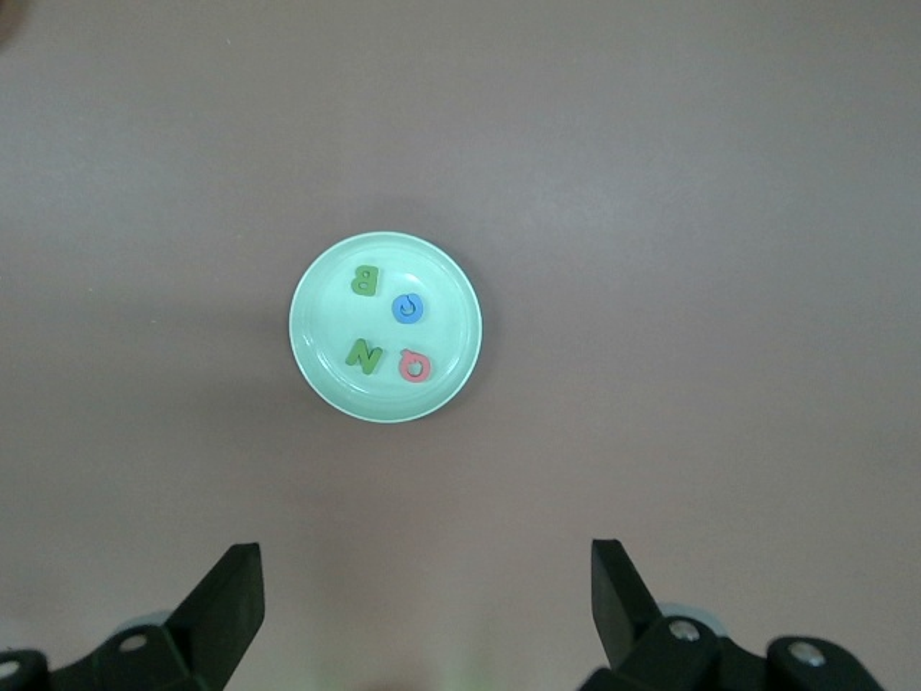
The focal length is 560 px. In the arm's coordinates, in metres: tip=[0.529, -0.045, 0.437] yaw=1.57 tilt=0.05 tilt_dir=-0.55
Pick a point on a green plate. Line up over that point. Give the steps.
Green plate: pixel (448, 324)
Going straight down, the gripper lands at: (460, 338)
Gap right in the image: about -0.014 m
Gap up in the image: about 0.014 m
Image right, in the arm's axes = (cos(yaw), sin(yaw)) = (cos(1.57), sin(1.57)) = (0.001, 1.000)
Image up, in the arm's axes = (-sin(yaw), cos(yaw)) = (-1.000, 0.001)
Move = gap right * image right + gap up * image up = -0.014 * (0.001, 1.000) + 0.014 * (-1.000, 0.001) = (-0.014, -0.014) m
Goal = tip + move = (0.529, -0.045) + (-0.014, -0.014) = (0.515, -0.059) m
Distance to move = sqrt((-0.014)^2 + (-0.014)^2) = 0.01980 m
Lined up before the move (within 0.02 m)? 0.01980 < 0.02, so yes
